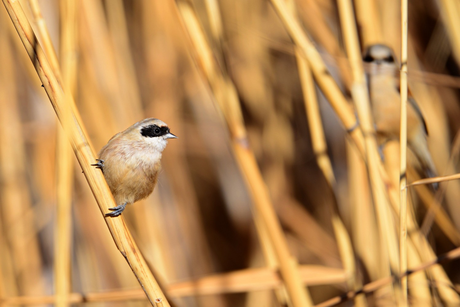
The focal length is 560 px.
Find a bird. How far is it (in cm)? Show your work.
Pixel: (392, 106)
Opposite edges: (368, 47), (428, 176)
Span in pixels = √((428 - 368)² + (176 - 47)²) = 142 px
Real span ≈ 9.6 cm
Distance from the camera = focal length · real span / span in pixels = 560 · 9.6 / 142 = 37.9 cm
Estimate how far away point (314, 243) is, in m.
0.54
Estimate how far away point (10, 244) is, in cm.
47.3
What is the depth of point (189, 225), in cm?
50.2
